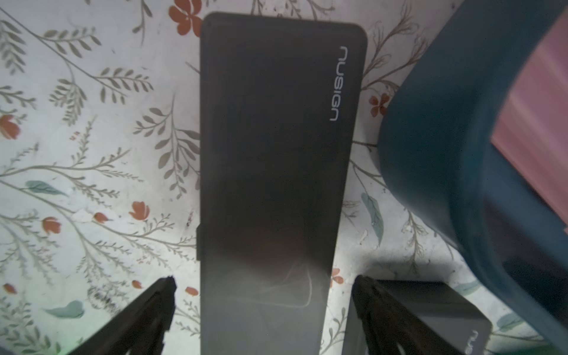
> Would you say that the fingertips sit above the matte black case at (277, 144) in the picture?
no
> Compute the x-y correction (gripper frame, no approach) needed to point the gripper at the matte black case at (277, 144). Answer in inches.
0.1 right, then 2.2 up
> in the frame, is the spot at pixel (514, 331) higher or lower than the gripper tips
lower
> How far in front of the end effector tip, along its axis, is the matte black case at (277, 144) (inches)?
1.2
